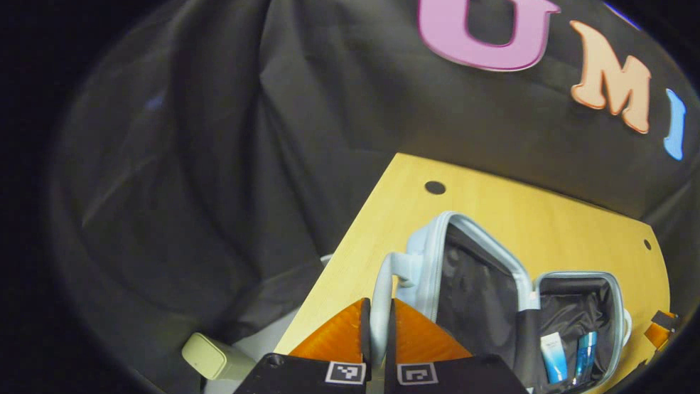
1. Given pixel x=510, y=75 and pixel x=524, y=218, return the one closer to the camera.
pixel x=510, y=75
2. What's the extra depth of pixel x=351, y=64 beyond pixel x=544, y=99?
roughly 14.2 cm
3. Who is nearer to the camera, pixel x=433, y=206 or pixel x=544, y=293?
pixel x=544, y=293
4. How far is pixel x=457, y=119 from me, looking through this camera?
roughly 45.8 cm
